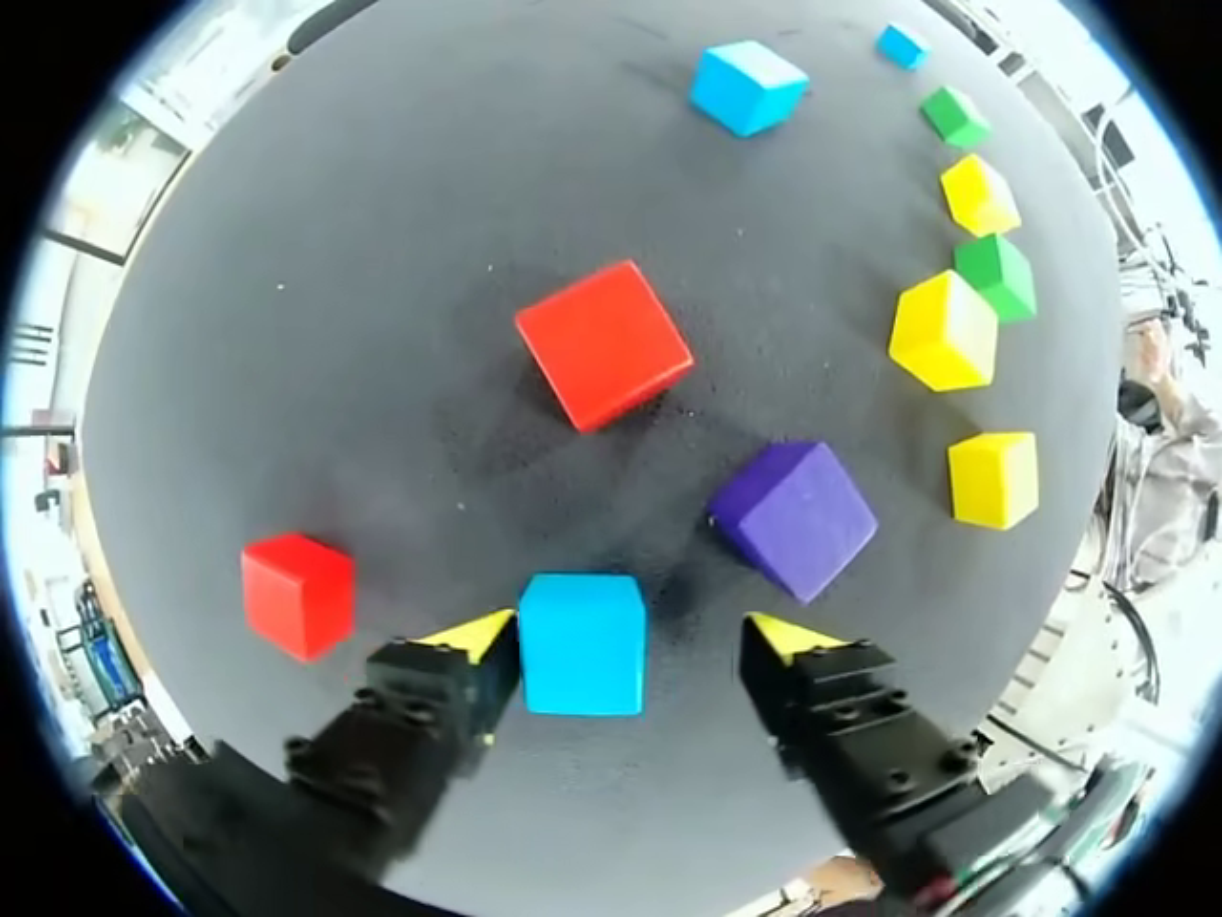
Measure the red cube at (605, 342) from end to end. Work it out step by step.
Real span ≈ 3.0 cm
Endpoints: (547, 376), (663, 309)
Span in pixels = sqrt((663 - 547)^2 + (376 - 309)^2) = 134 px
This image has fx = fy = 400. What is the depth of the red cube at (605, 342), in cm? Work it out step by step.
Distance = focal length * real span / span in pixels = 400 * 3.0 / 134 = 9.0 cm
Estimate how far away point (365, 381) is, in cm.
10.8
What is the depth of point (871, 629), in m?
0.123
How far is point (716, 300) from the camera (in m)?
0.115
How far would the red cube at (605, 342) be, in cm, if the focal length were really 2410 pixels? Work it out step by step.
Distance = focal length * real span / span in pixels = 2410 * 3.0 / 134 = 54.0 cm
